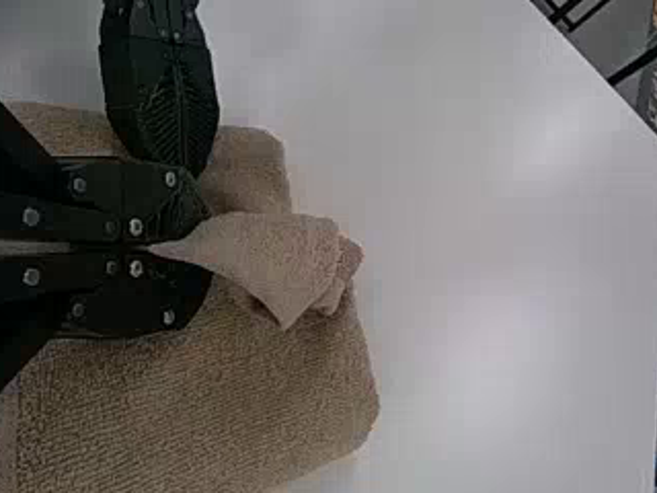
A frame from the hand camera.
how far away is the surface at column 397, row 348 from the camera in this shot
Approx. 29.9 cm.
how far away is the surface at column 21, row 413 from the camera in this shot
Approx. 19.3 cm.
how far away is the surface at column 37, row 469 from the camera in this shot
Approx. 19.0 cm.
